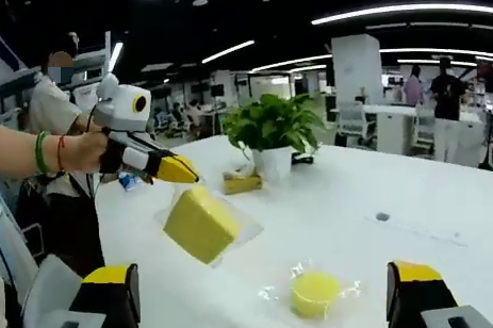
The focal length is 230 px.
Query: If the rule is 'grab the yellow silicone block at pixel (202,225) unless it is closer to the camera than the leafy plant', should the yellow silicone block at pixel (202,225) be grabbed?
Result: no
Query: Would `dist(the leafy plant) > dist(the yellow silicone block at pixel (202,225))` evaluate to true, with dist measured from the camera?
Result: yes
